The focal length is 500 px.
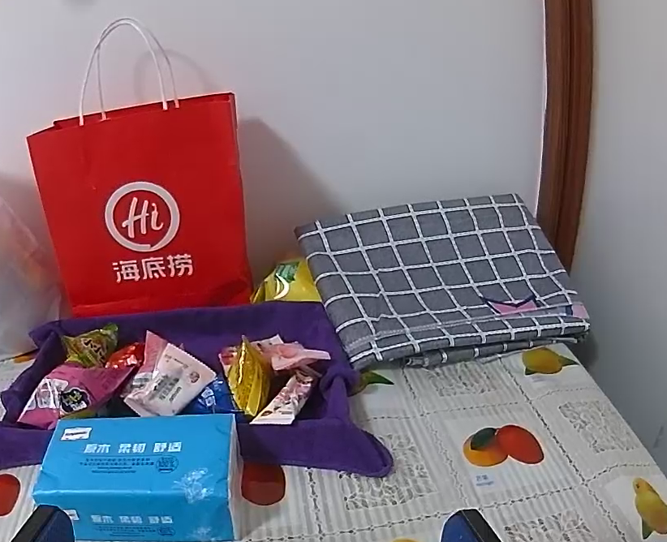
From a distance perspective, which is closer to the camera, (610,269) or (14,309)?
(14,309)

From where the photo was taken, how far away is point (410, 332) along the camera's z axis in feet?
1.762

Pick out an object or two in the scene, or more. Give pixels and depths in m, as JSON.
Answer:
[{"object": "blue tissue pack", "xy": [139, 478], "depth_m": 0.311}, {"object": "purple cloth", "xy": [314, 445], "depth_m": 0.398}, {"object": "red paper bag", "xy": [144, 206], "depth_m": 0.520}, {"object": "folded grey checked cloth", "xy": [444, 279], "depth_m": 0.625}]

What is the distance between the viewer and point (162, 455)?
1.083ft

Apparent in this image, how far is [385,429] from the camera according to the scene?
1.469 feet

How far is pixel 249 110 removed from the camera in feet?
2.071

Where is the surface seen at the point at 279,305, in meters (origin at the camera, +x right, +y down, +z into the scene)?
(-0.063, 0.040, 0.582)

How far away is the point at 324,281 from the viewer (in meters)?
0.588

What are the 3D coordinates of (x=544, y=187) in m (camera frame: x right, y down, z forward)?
(0.336, -0.145, 0.743)

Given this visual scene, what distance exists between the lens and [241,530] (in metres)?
0.340

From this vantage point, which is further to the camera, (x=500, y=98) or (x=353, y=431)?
(x=500, y=98)

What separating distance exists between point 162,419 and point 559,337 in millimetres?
480

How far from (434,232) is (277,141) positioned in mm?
238

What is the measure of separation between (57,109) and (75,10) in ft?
0.457

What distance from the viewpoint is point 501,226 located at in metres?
0.683

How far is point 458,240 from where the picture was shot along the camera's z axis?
2.178ft

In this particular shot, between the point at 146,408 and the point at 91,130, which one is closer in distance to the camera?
the point at 146,408

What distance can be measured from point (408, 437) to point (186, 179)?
1.143 feet
